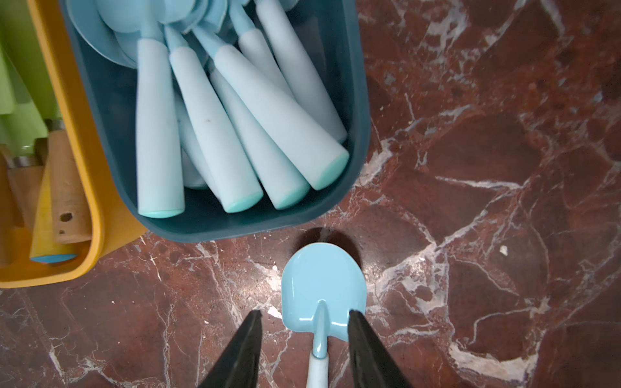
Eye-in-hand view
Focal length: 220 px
[request] how far is the white handle at pixel (158, 154) away from the gripper tips
Options: 12.4 centimeters | 21.5 centimeters
[reply] 12.4 centimeters
[request] how far is the light wooden handle at pixel (72, 227) away from the gripper tips
Options: 36.8 centimeters | 18.0 centimeters
[reply] 18.0 centimeters
